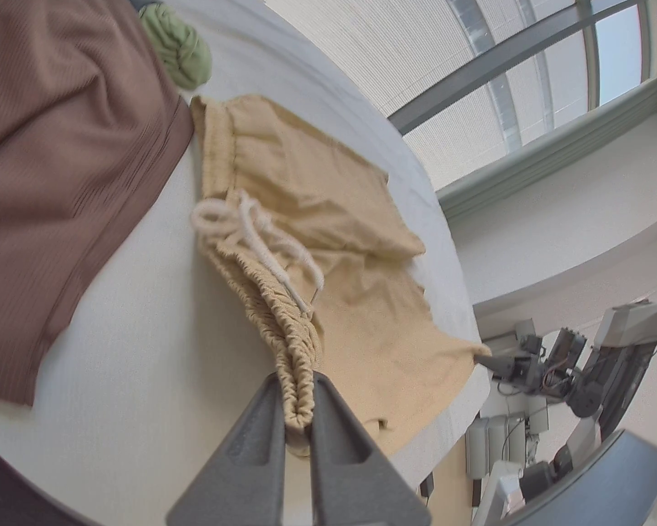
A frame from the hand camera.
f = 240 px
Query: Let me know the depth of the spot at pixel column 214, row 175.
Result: approx. 178 millimeters
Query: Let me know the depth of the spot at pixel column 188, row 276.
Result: approx. 153 millimeters
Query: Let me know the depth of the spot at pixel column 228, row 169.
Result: approx. 183 millimeters
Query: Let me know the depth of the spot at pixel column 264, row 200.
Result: approx. 209 millimeters
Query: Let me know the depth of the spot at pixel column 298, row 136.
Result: approx. 320 millimeters
